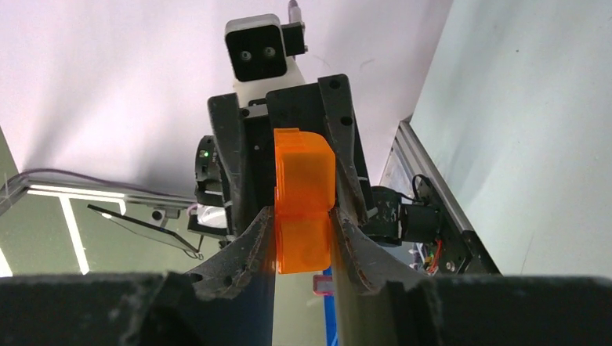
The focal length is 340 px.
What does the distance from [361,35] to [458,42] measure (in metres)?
0.20

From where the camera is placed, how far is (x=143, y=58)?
27.82 inches

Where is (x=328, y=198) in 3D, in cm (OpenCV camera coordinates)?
(0.9, 1.0, 12.8)

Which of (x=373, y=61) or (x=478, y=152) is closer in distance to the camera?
(x=478, y=152)

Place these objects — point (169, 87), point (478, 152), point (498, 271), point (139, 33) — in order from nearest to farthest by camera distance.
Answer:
point (498, 271)
point (478, 152)
point (139, 33)
point (169, 87)

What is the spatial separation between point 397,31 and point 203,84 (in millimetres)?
426

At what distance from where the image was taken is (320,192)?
12.7cm

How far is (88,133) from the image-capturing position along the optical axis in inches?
31.71

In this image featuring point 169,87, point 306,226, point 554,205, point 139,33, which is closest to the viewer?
point 306,226

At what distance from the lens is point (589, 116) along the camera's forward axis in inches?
12.21

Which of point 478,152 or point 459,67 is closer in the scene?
point 478,152

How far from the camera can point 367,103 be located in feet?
2.52

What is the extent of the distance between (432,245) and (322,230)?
1.537 ft

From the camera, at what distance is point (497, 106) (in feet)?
1.46

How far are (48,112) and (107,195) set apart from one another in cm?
23.7

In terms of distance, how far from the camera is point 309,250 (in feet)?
0.43

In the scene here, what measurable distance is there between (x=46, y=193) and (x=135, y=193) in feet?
0.73

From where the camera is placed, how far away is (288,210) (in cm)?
12.7

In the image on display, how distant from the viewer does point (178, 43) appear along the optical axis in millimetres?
691

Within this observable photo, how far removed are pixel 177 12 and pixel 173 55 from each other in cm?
8.5

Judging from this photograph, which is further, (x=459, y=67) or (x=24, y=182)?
(x=24, y=182)

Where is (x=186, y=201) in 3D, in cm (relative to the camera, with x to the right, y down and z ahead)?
(-31.2, 7.5, 88.2)

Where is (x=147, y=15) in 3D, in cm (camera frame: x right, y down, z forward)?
(-31.2, -31.1, 66.1)
